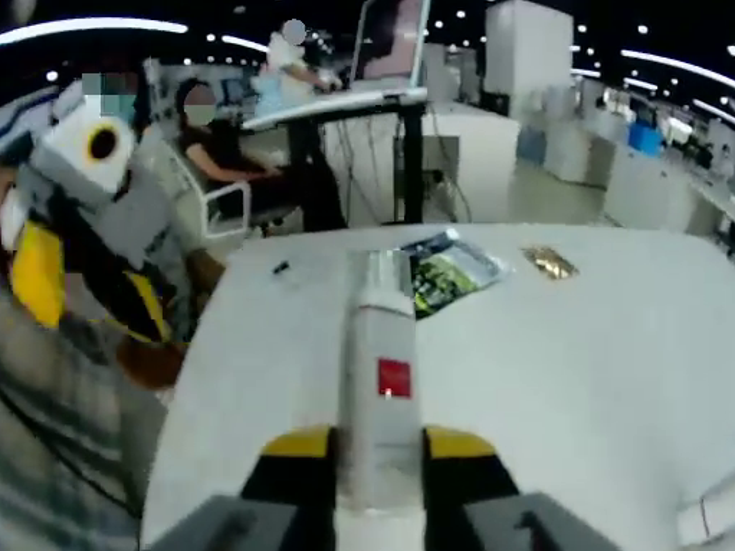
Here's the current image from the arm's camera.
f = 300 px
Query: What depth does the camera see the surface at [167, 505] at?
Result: About 13.1 cm.
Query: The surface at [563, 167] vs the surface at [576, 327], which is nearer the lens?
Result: Closer: the surface at [576, 327]
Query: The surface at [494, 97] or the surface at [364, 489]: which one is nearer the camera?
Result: I'd say the surface at [364, 489].
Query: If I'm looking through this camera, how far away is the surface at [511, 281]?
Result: 31.3 cm from the camera.
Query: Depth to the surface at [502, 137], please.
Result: Roughly 155.2 cm from the viewpoint.
